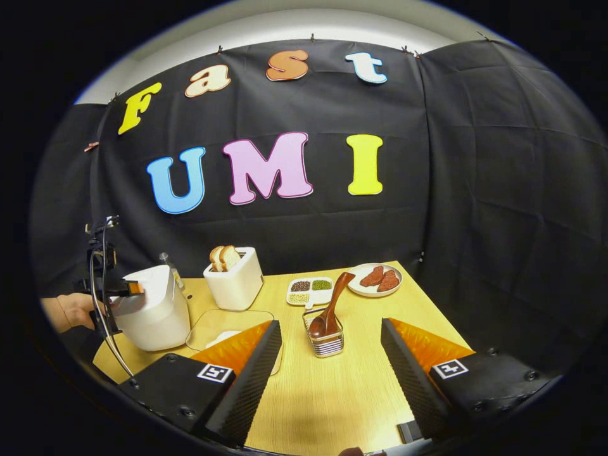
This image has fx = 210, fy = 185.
Of the surface at (448,130) and the table at (327,386), which sits deeper in the scene?
surface at (448,130)
Tell me the distance from the viewpoint to the surface at (371,259). Use inches. No need to be exact. Number only.
36
How far is the toaster at (234,285) from the table at (327,386) in inches? No need to be exact. Number only.
16
Does the gap between the lens and the toaster at (234,285) exceed 40 inches?
nope
Which is the far one, the surface at (328,244) or the surface at (202,359)?
surface at (328,244)
Distance, the surface at (448,130) to the surface at (367,268) in inches? No need to be exact. Number only.
31
Judge whether the surface at (282,179) lies more than 20 inches away from the camera.
yep
